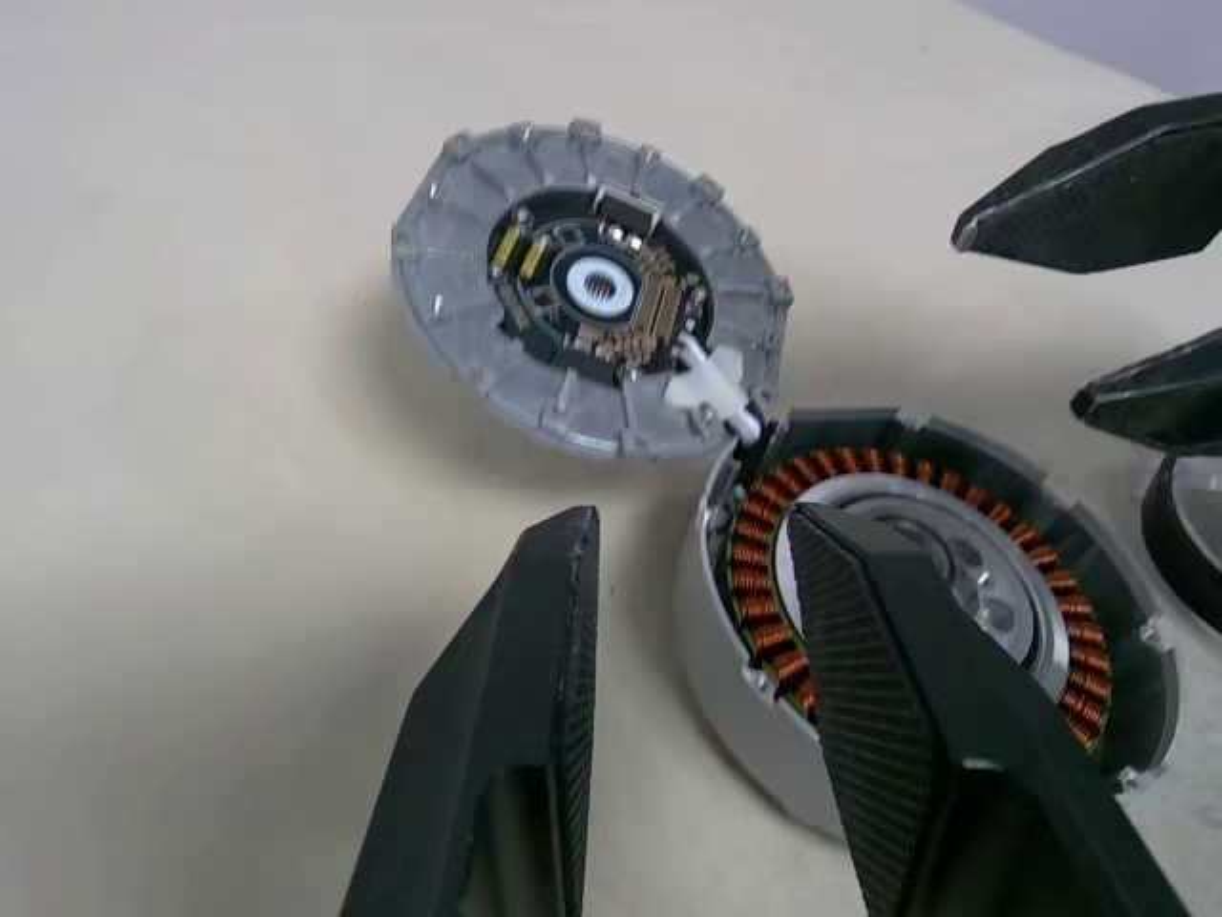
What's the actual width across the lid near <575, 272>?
3 inches
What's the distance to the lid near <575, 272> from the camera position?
7 inches
